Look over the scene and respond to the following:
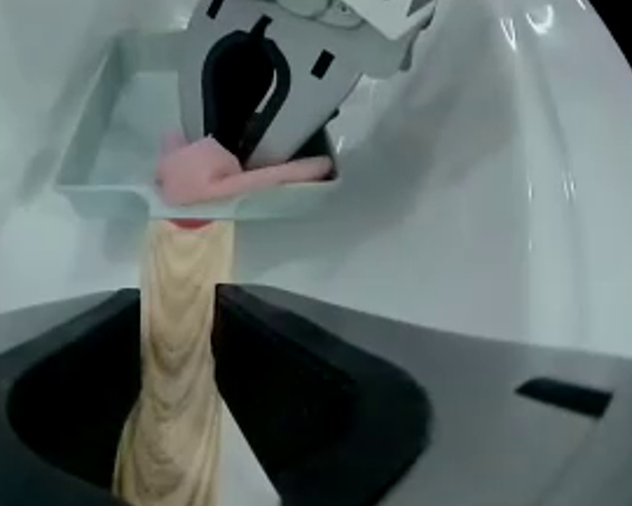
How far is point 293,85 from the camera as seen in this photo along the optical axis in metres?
0.154

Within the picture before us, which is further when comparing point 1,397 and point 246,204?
point 246,204

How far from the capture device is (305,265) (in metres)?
0.249

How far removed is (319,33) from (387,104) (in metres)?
0.167

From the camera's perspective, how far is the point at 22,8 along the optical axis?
0.134 m

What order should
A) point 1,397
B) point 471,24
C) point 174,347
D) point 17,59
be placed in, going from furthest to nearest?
1. point 471,24
2. point 17,59
3. point 174,347
4. point 1,397

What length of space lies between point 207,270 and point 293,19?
0.376 ft

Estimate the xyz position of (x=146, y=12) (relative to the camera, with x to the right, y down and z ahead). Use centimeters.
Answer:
(-15.4, -22.9, 26.0)

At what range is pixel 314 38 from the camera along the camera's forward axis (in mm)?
139

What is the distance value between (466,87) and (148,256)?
0.209 m

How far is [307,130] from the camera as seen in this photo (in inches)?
6.55

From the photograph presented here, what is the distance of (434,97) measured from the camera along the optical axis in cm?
24.4

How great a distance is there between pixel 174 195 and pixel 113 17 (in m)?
0.214

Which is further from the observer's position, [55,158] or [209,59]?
[55,158]

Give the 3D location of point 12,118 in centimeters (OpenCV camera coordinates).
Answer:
(-20.7, -8.0, 17.2)

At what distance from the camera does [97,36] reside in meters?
0.216

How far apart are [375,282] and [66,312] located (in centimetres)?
18.7

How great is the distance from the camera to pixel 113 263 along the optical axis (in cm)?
21.1

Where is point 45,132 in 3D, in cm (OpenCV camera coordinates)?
(-20.4, -8.1, 20.7)

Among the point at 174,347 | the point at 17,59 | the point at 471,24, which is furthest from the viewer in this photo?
the point at 471,24

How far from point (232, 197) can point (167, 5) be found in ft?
0.864

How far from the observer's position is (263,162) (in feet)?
0.591

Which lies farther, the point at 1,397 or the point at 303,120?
the point at 303,120
